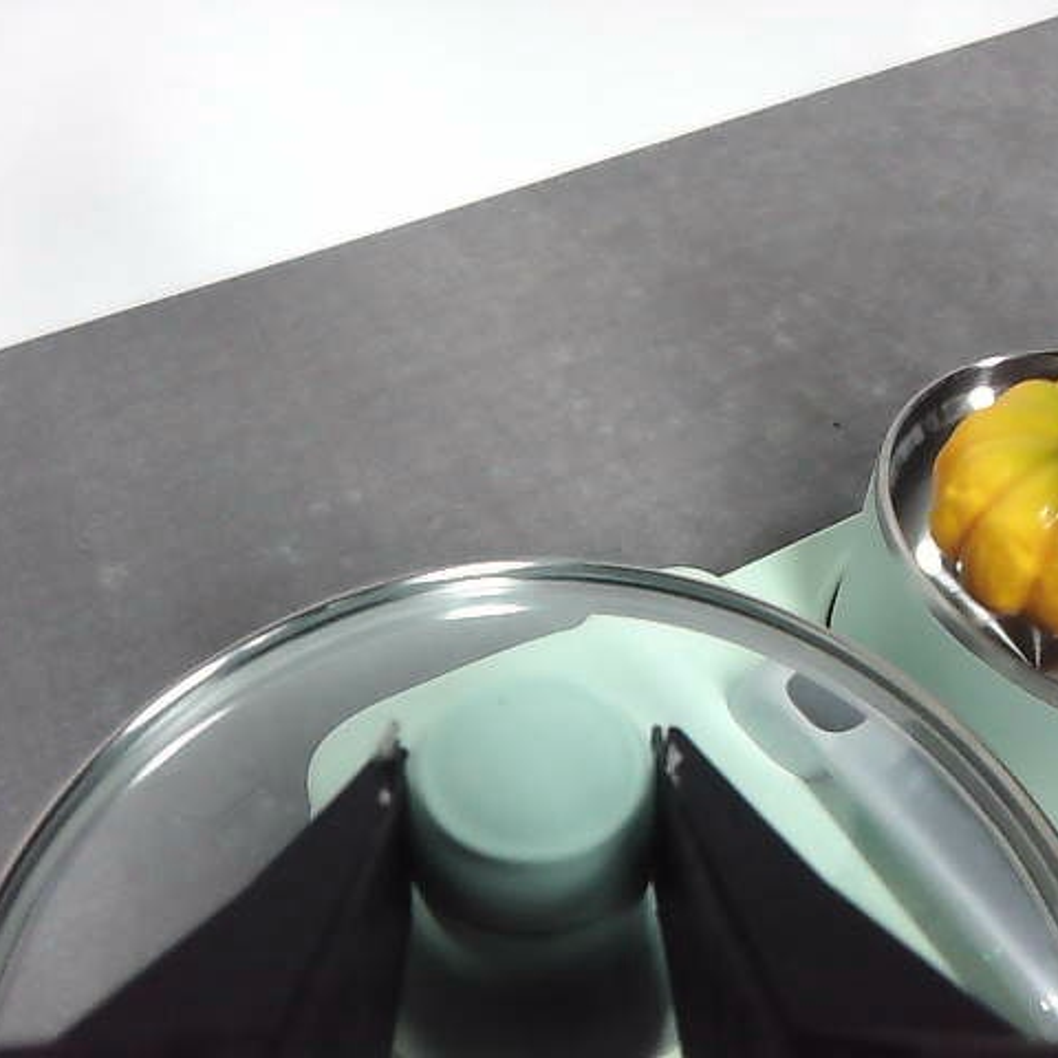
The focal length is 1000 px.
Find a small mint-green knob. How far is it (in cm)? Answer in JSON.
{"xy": [532, 772], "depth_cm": 11.0}
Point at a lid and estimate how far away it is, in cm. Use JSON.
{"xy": [856, 765], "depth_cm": 17.1}
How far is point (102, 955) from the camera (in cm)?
14.8
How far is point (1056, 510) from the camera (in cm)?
27.9
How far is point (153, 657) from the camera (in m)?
0.442
